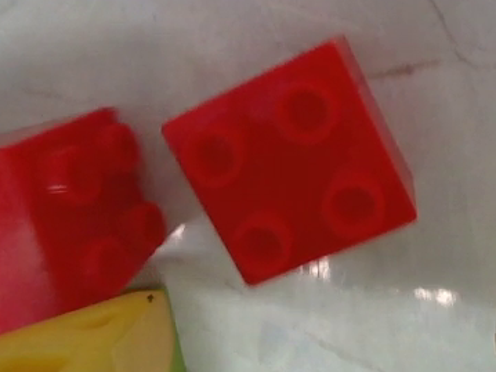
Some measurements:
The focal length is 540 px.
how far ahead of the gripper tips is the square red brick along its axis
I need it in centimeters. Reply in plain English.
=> The forward offset of the square red brick from the gripper's fingertips along the gripper's axis is 0.5 centimeters.
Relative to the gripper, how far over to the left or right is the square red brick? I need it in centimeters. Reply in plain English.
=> For the fingers to line up with the square red brick, the hand should shift 0.7 centimeters to the left.
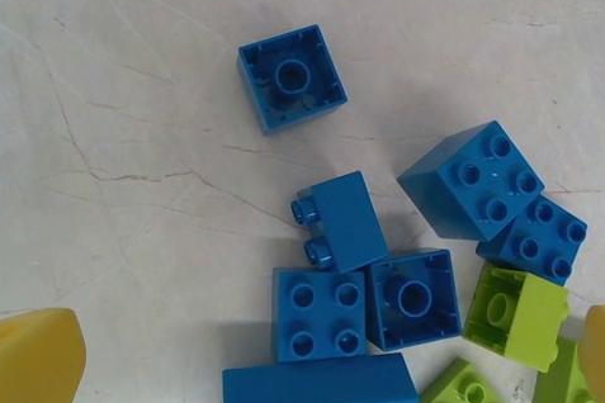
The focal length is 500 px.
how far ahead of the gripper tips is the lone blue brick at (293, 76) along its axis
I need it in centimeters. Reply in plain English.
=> The forward offset of the lone blue brick at (293, 76) from the gripper's fingertips along the gripper's axis is 11.2 centimeters.
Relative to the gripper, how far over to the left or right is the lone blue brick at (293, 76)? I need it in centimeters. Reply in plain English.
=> For the fingers to line up with the lone blue brick at (293, 76), the hand should shift 1.3 centimeters to the left.
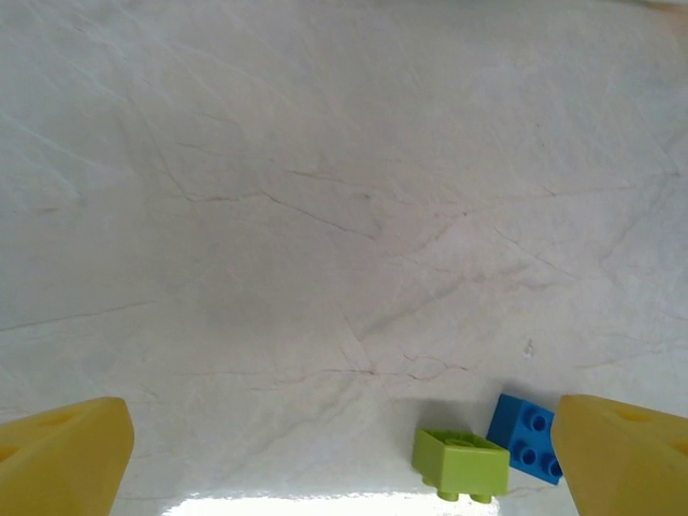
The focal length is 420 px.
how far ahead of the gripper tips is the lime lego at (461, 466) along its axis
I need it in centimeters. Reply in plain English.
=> The forward offset of the lime lego at (461, 466) from the gripper's fingertips along the gripper's axis is 5.4 centimeters.
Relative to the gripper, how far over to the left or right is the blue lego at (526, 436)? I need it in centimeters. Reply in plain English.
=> For the fingers to line up with the blue lego at (526, 436), the hand should shift 9.0 centimeters to the right.
